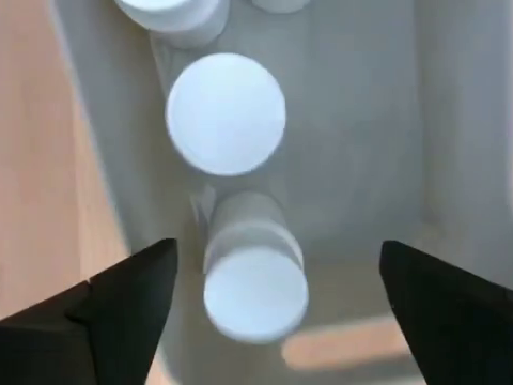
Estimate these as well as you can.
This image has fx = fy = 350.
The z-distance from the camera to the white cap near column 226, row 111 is 10.1 centimetres.
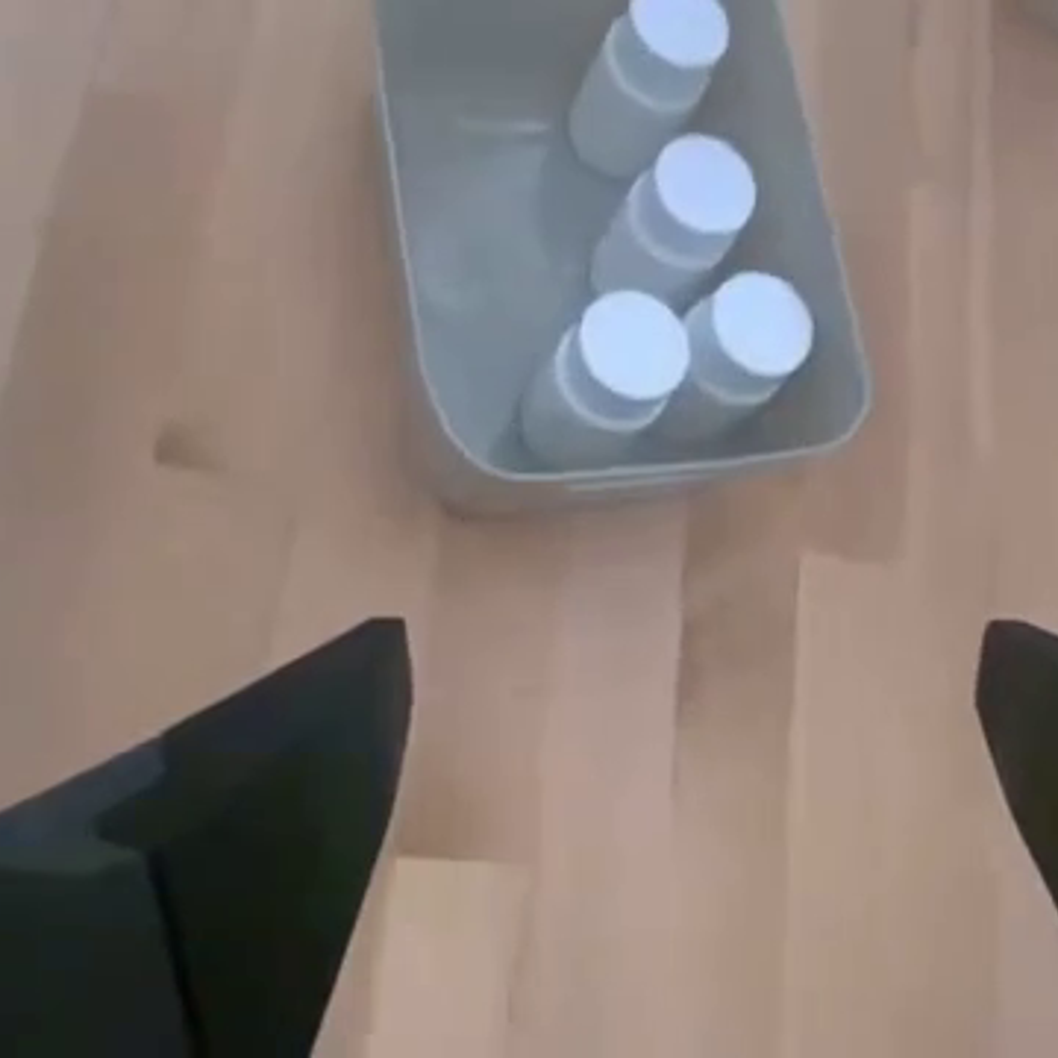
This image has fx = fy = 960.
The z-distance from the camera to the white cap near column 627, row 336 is 28.9 centimetres.
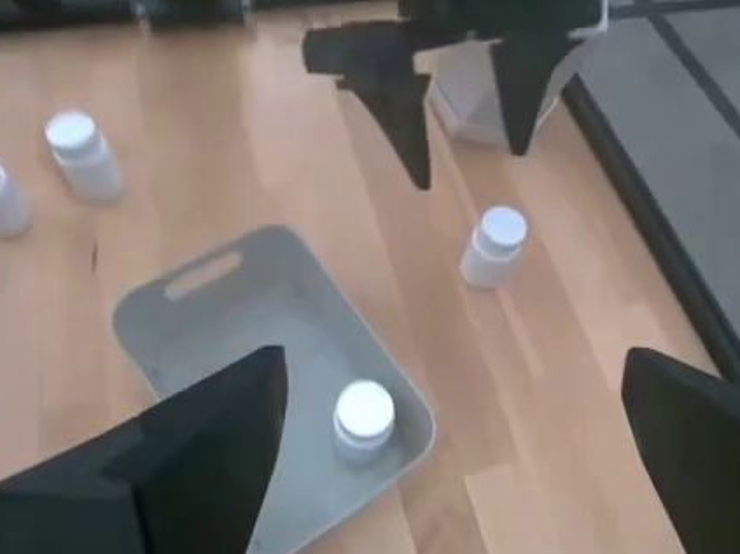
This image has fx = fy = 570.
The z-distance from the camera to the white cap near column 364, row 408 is 35.6 centimetres.
